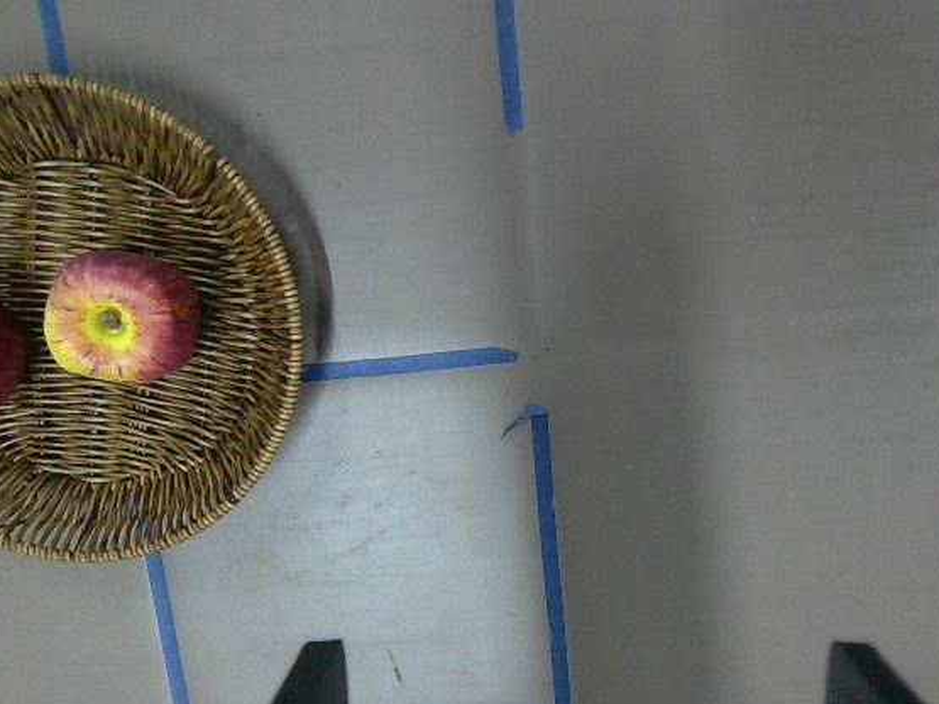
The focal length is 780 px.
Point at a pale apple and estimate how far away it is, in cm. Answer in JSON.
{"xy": [122, 308], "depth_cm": 37.2}
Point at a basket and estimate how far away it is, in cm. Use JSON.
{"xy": [85, 469], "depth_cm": 45.0}
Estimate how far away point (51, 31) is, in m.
0.409
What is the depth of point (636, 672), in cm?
48.5
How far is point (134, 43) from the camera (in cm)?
41.1
